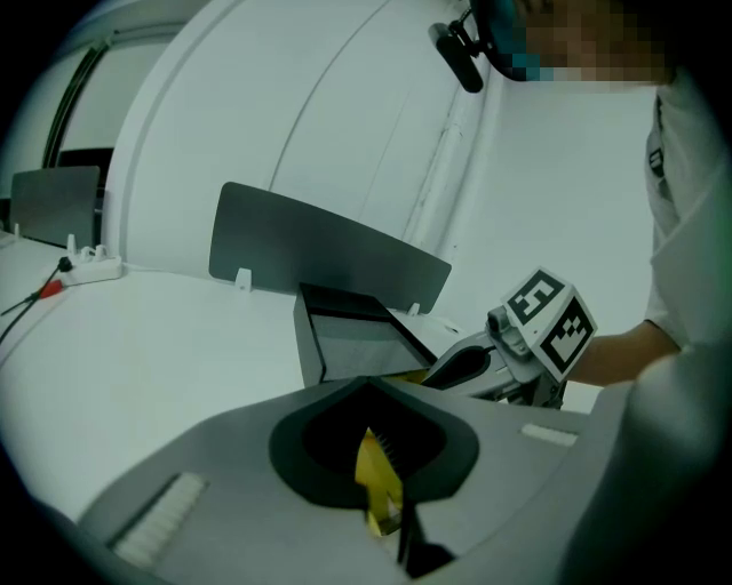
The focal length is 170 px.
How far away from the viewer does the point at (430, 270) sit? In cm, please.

Looks like 64.0 centimeters.

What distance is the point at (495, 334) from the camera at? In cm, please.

16.5 centimeters or so.

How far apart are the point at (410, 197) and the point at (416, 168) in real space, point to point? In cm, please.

Roughly 12.2 centimeters in a straight line.

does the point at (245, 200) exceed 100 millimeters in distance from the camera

yes

